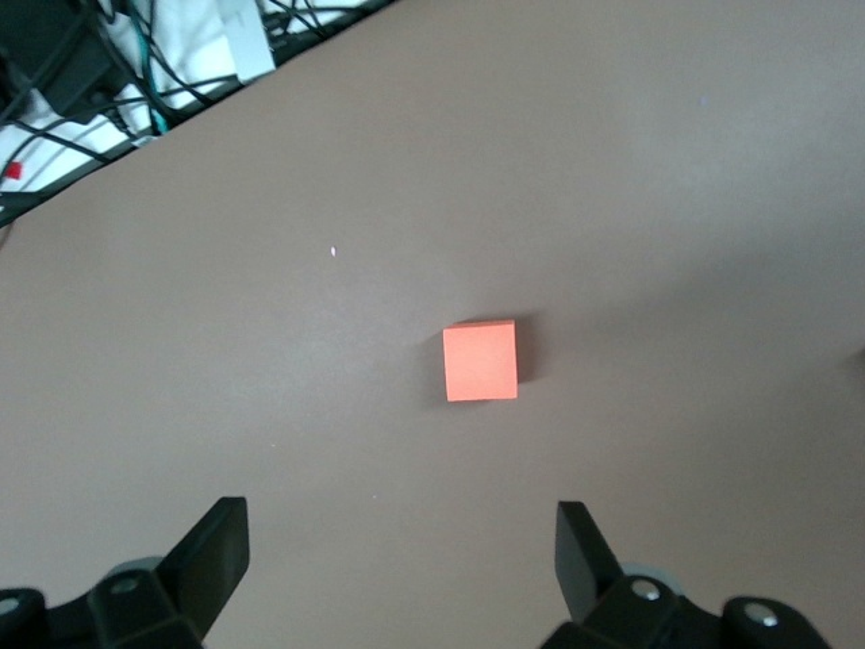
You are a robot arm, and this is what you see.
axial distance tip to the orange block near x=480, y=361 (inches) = 11.0
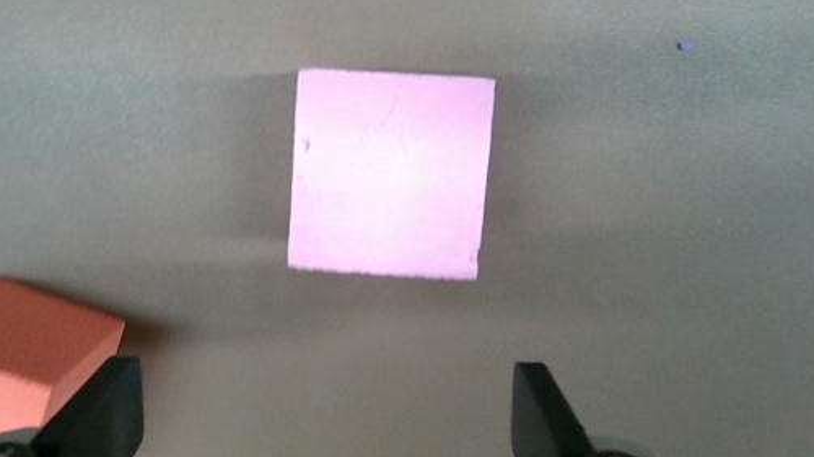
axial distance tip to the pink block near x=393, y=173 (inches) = 1.4
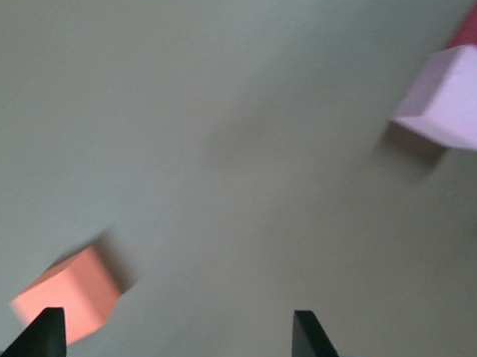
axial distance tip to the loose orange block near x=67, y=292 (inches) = 6.8
